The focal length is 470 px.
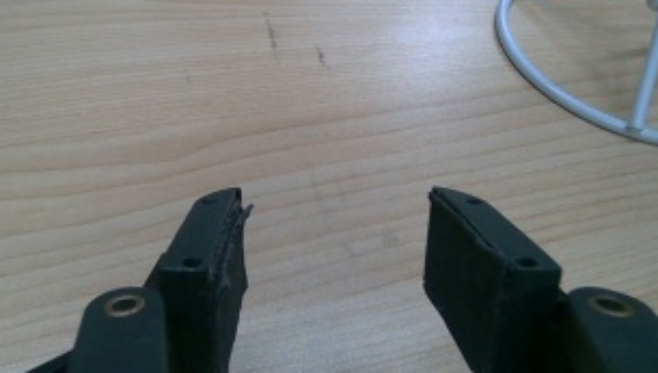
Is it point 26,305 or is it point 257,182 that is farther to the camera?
point 257,182

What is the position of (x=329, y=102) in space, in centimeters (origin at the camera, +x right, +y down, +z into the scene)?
(-0.1, -3.7, 20.7)

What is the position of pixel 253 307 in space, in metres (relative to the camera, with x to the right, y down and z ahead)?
(-0.024, 0.039, 0.148)

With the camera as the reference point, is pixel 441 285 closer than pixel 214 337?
No

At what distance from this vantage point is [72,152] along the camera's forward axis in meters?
0.175

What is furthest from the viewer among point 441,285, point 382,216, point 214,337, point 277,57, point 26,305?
point 277,57

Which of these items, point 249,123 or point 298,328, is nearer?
point 298,328

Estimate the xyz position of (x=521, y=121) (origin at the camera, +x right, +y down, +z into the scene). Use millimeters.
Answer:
(83, -28, 213)

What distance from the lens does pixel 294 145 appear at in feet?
0.624

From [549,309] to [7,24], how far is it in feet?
0.835

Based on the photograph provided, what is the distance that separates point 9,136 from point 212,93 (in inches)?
3.28

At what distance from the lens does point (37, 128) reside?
0.180m

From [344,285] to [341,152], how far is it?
0.058 metres

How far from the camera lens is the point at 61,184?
166mm

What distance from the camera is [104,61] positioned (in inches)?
8.14

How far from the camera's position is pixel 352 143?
7.65 inches

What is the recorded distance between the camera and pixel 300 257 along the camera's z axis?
0.161 meters

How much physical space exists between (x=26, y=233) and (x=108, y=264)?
3.2 centimetres

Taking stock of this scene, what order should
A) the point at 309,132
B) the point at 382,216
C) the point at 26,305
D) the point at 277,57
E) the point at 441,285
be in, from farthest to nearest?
1. the point at 277,57
2. the point at 309,132
3. the point at 382,216
4. the point at 26,305
5. the point at 441,285

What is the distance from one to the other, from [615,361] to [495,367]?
0.077 ft

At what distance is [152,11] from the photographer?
0.231 meters

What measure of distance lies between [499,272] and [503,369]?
0.017m

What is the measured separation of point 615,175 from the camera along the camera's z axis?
0.659ft
